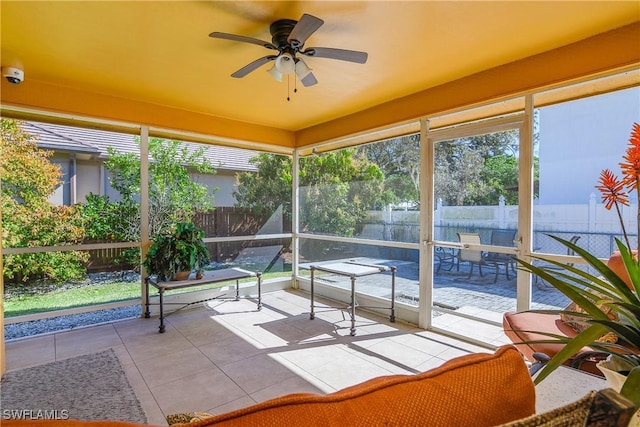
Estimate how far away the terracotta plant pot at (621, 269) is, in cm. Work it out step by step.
Edges: (631, 250), (631, 290)
True size ≈ 26.2 cm
Apparent size = 290 − 250 = 40 px
Focal length ≈ 320 px
Distance from the camera = focal length × true size / apparent size = 320 × 26.2 / 40 = 209.6 cm
